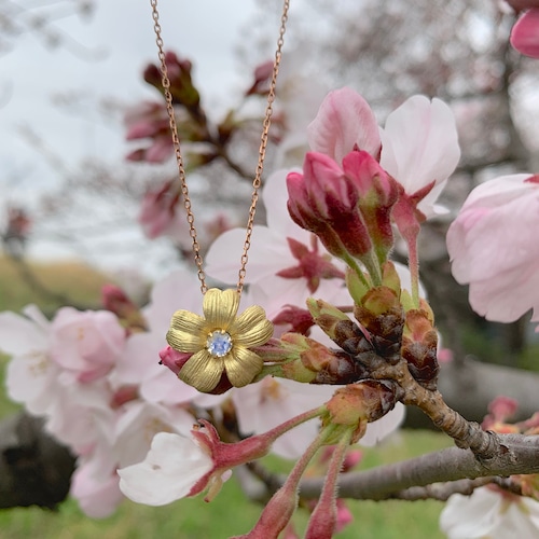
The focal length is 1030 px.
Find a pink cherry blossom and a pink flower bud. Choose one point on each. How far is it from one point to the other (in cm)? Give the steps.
Pink cherry blossom: at (395, 143), depth ≈ 13.8 cm
Pink flower bud: at (328, 206), depth ≈ 12.0 cm
Offset in the image plane ≈ 1.4 cm
Depth offset = 13.8 - 12.0 = 1.8 cm
Distance = √(offset in the image plane² + depth offset²) = √(1.4² + 1.8²) = 2.3 cm
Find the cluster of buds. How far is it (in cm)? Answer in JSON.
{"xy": [346, 206], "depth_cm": 12.0}
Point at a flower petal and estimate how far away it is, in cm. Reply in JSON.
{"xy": [419, 143], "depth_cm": 13.8}
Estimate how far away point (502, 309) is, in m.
0.124
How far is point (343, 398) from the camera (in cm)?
12.1
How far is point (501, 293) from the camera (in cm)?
12.2
